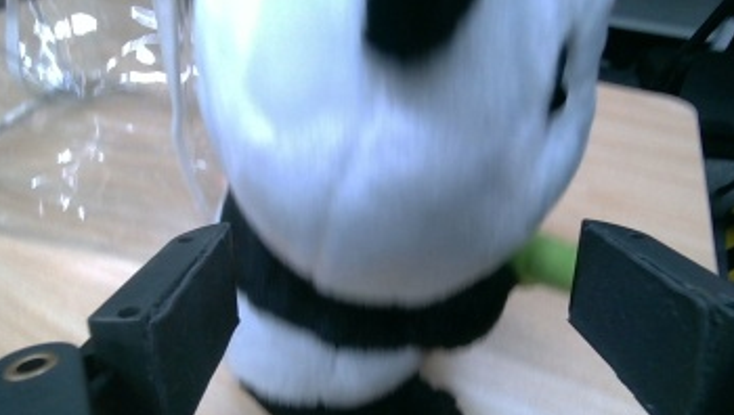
[INFO] depth of pixel (30, 271): 261 mm
[INFO] farther of the plush located at (382, 172) and pixel (726, 376): The plush located at (382, 172)
[INFO] pixel (282, 382) / the plush located at (382, 172) distance: 87 mm
[INFO] nearer of pixel (145, 340) and pixel (282, 382): Pixel (145, 340)
